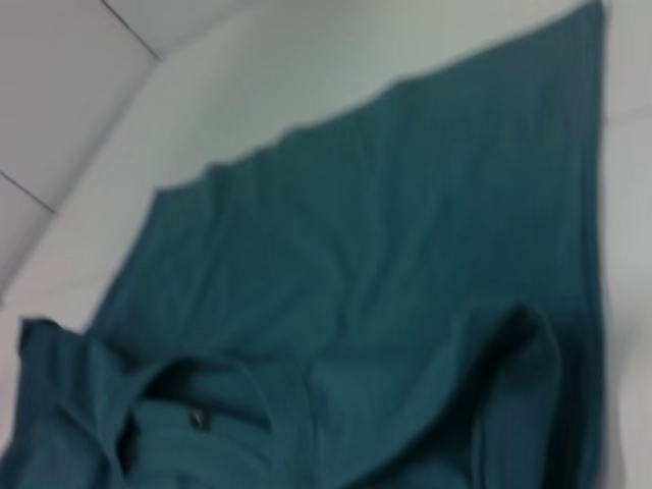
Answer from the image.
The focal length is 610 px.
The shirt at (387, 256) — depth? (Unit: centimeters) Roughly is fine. about 41 cm
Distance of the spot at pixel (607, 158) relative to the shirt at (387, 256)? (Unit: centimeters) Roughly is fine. about 14 cm
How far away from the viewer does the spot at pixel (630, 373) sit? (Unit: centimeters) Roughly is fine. about 28 cm
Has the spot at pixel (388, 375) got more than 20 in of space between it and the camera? no
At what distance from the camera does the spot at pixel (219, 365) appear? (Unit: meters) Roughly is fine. about 0.45 m
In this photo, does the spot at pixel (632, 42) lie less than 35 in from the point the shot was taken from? yes
